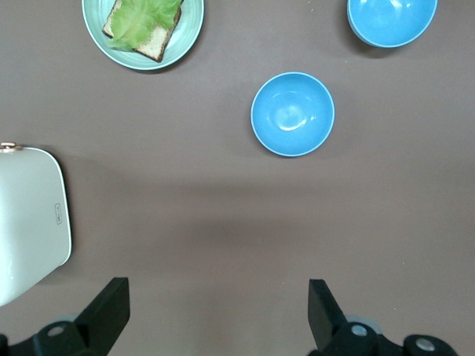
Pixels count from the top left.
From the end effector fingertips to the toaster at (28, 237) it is 0.43 m.
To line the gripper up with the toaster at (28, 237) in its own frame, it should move 0.31 m to the left and 0.06 m down.
